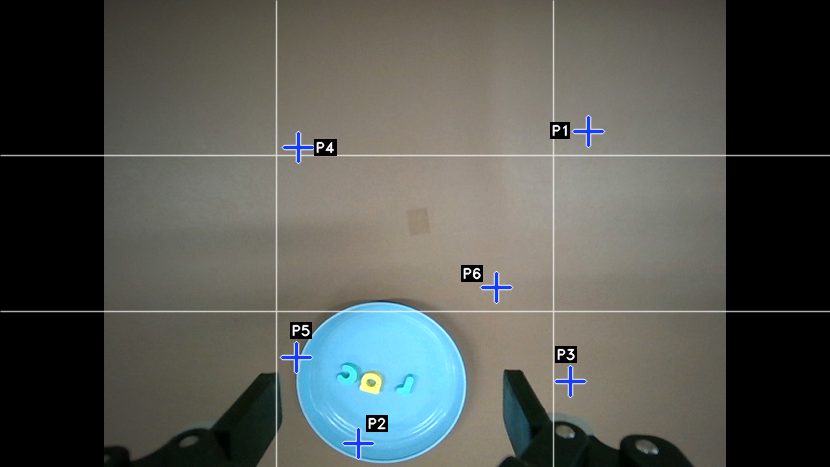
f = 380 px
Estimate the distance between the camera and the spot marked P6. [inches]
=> 17.6 in
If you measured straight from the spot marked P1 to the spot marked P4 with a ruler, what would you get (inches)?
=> 13.0 in
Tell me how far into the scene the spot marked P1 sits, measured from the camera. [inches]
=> 16.7 in
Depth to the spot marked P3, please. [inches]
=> 18.0 in
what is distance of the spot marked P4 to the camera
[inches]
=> 17.0 in
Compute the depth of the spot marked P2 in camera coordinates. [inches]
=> 18.1 in
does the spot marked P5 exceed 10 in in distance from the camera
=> yes
